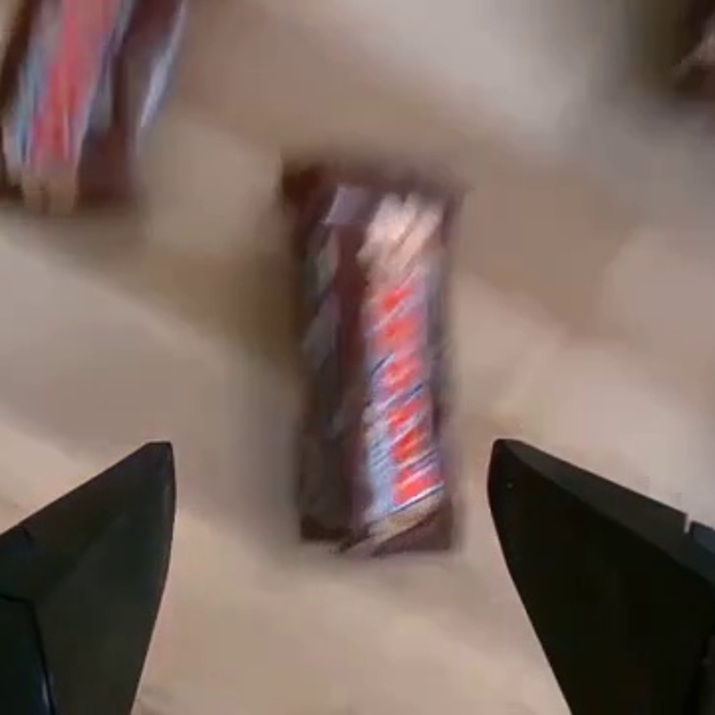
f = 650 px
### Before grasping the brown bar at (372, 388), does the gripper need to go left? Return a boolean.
False

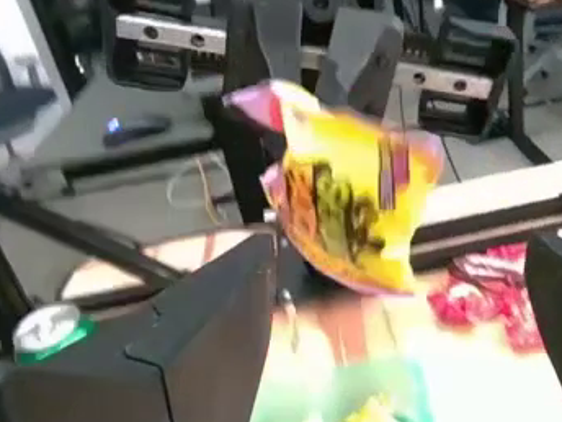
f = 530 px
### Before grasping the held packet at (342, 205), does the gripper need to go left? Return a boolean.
True

